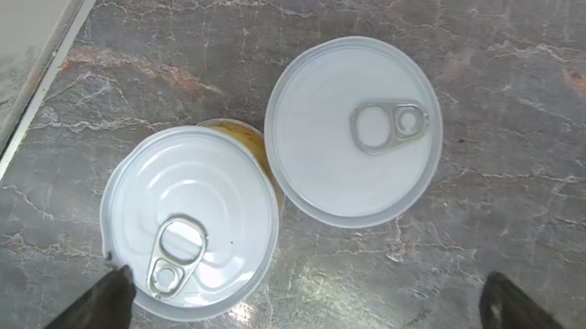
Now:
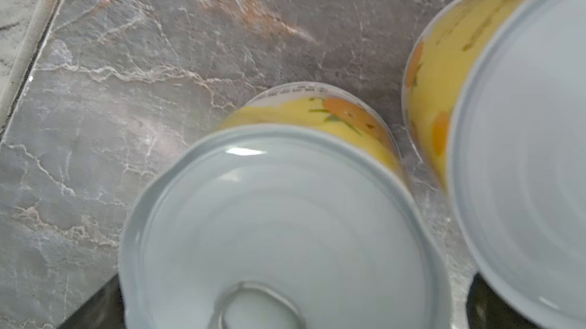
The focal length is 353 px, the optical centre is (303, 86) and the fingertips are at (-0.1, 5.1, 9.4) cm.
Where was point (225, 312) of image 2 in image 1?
[161, 239]
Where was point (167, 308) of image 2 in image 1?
[128, 245]
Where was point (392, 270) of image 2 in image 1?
[252, 200]
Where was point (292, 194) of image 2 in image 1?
[196, 165]
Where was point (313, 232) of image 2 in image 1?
[209, 184]
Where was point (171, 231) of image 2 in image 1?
[130, 197]
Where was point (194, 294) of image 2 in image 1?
[143, 233]
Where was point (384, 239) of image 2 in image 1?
[246, 184]
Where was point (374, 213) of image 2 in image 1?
[240, 171]
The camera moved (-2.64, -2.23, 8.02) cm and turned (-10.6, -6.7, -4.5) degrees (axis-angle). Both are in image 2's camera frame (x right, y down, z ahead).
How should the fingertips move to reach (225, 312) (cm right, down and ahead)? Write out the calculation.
In image 1: (161, 239)
Lens distortion: small
Without the rotation = (161, 239) rotated by (10.6, 6.7, 4.5) degrees = (205, 153)
Parallax in y = 153 - 312 = -159 px
Pixels from centre = 153 - 86 = 67 px
Depth = (focal length * move down - pixels from centre * move ahead) / parallax = (353 * (-2.23) - 67 * 8.02) / (-159) = (-787.19 - 537.34) / (-159) = -1324.53 / (-159) = 8.3 cm
Right of the camera: about -1.8 cm
Down from the camera: about 5.0 cm
From the fingertips = (right, down, depth) - fingertips = (-1.8, 5.0, 8.3) - (-0.1, 5.1, 9.4) = (-1.7, -0.1, -1.1) cm
Would closing now pinch that exact spot? yes
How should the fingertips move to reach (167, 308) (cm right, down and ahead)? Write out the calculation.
In image 1: (128, 245)
Lens distortion: small
Without the rotation = (128, 245) rotated by (10.6, 6.7, 4.5) degrees = (177, 155)
Parallax in y = 155 - 308 = -153 px
Pixels from centre = 155 - 86 = 69 px
Depth = (focal length * move down - pixels from centre * move ahead) / parallax = (353 * (-2.23) - 69 * 8.02) / (-153) = (-787.19 - 553.38) / (-153) = -1340.57 / (-153) = 8.8 cm
Right of the camera: about -3.4 cm
Down from the camera: about 5.2 cm
From the fingertips = (right, down, depth) - fingertips = (-3.4, 5.2, 8.8) - (-0.1, 5.1, 9.4) = (-3.3, 0.1, -0.6) cm
Would closing now pinch that exact spot? maybe
